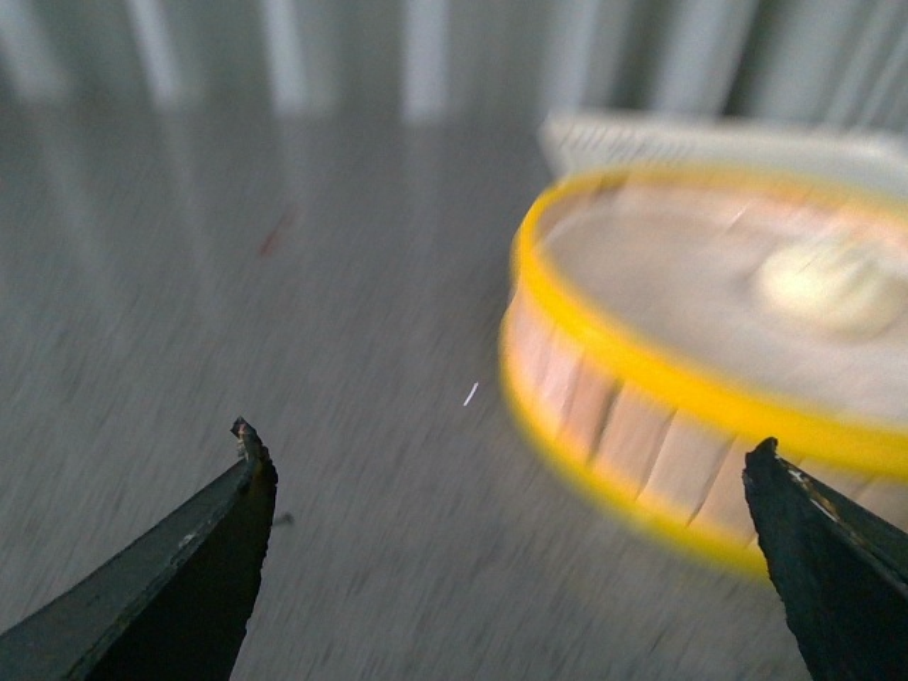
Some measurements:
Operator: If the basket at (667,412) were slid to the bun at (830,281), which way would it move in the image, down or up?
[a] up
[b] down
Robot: [a]
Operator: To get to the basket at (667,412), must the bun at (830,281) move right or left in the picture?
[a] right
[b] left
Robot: [b]
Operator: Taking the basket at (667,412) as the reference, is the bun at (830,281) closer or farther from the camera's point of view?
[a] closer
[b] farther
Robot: [b]
